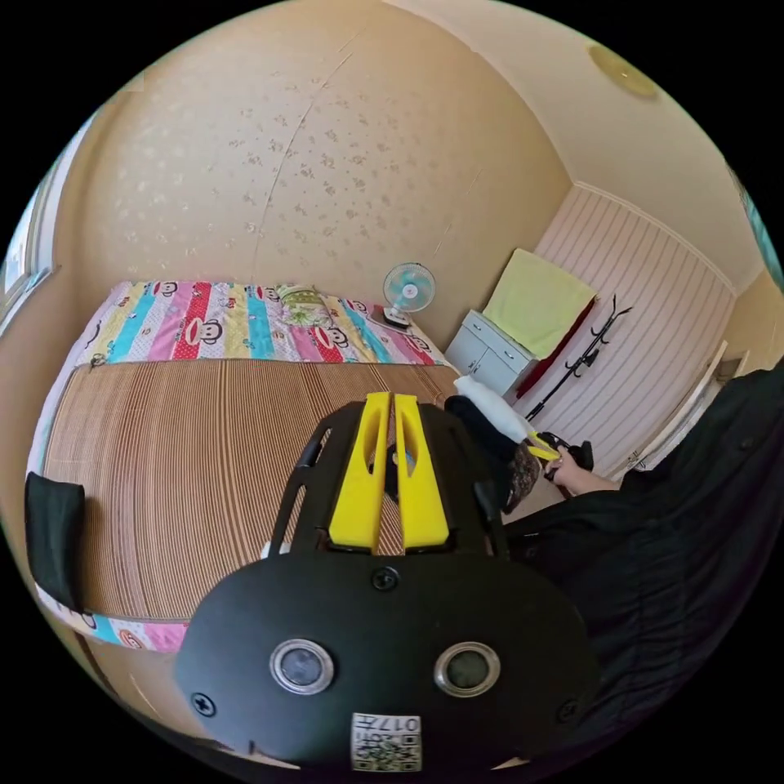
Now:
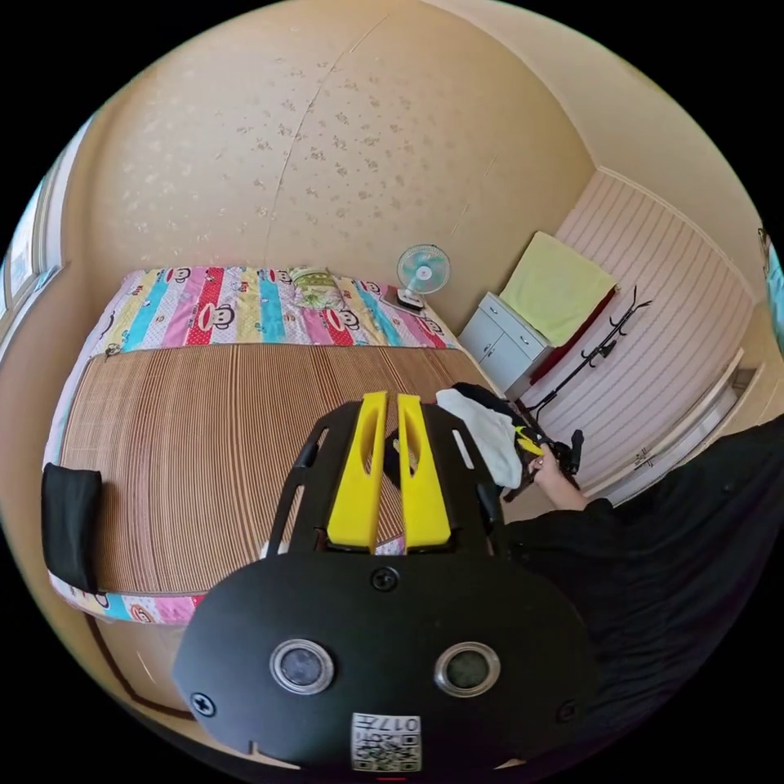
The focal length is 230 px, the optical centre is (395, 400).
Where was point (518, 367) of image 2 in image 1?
[504, 382]
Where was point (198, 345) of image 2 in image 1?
[185, 359]
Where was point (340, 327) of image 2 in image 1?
[330, 345]
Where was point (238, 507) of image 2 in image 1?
[230, 527]
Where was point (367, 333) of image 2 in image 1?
[356, 350]
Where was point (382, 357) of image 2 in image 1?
[372, 373]
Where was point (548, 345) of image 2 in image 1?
[532, 358]
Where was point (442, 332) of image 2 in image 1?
[429, 349]
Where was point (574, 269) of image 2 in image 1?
[554, 283]
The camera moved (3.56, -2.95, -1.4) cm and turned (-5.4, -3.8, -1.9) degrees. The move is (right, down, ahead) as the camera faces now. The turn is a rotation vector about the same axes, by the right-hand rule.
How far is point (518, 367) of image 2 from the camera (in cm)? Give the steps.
In image 1: (504, 382)
Lens distortion: too large to triangulate
Depth by eye ≈ 235.5 cm
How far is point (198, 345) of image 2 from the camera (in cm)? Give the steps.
In image 1: (185, 359)
Lens distortion: too large to triangulate
Depth by eye ≈ 75.2 cm
